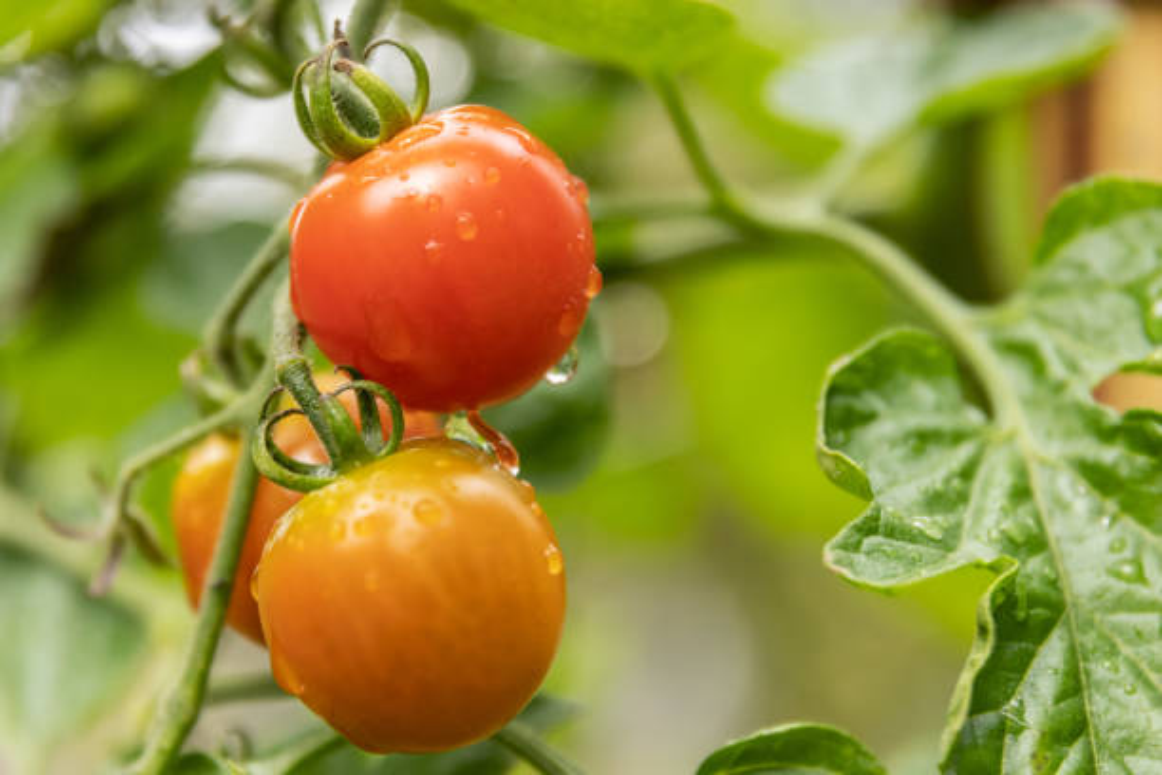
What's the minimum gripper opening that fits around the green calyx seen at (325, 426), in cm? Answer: 1.4 cm
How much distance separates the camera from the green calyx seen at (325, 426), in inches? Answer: 6.6 in
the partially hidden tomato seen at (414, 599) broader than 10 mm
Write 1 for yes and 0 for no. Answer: 1
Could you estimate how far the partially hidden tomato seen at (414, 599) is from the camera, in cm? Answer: 16.2 cm
